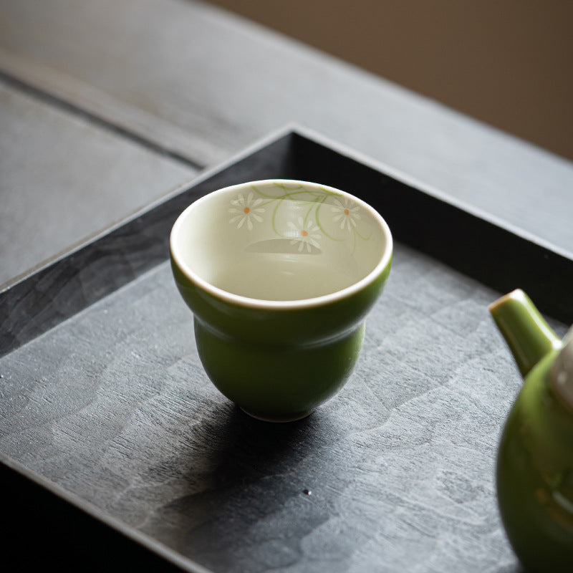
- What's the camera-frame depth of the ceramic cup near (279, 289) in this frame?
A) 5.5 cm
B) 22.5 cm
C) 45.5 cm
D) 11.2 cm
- C
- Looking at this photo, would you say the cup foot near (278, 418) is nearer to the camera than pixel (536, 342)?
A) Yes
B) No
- B
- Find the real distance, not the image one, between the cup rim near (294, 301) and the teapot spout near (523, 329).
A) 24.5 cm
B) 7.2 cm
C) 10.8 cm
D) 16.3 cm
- B
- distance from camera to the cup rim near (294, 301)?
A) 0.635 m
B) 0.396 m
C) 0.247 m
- B
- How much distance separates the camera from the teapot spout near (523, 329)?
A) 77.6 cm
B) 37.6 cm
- B
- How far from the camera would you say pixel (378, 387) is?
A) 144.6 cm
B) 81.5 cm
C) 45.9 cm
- C
